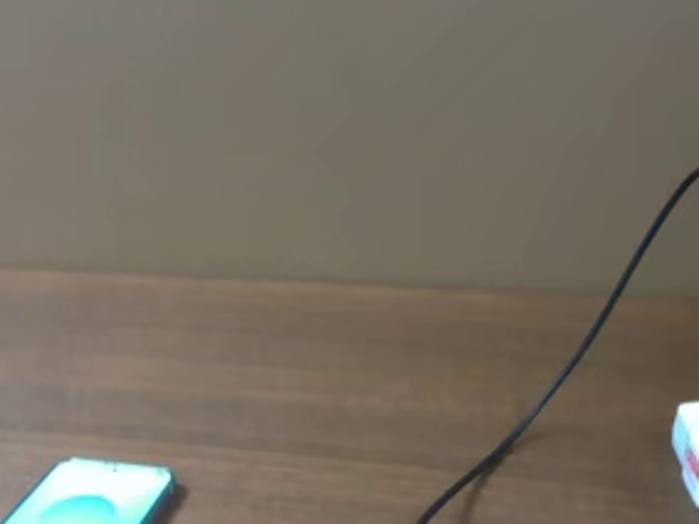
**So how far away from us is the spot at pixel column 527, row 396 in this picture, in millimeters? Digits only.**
485

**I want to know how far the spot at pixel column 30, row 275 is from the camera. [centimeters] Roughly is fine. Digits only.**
70

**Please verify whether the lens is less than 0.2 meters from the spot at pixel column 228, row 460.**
No.

